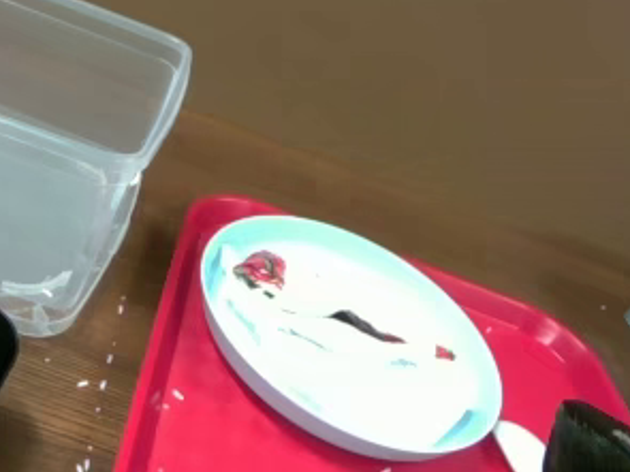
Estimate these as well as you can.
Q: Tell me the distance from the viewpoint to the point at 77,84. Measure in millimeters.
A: 430 millimetres
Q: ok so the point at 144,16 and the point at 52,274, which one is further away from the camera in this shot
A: The point at 144,16
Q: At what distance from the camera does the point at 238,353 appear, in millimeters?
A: 347 millimetres
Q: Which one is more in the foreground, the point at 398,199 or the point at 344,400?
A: The point at 344,400
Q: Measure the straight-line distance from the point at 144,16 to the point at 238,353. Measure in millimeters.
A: 345 millimetres
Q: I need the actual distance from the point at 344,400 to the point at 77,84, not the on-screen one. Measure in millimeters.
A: 255 millimetres
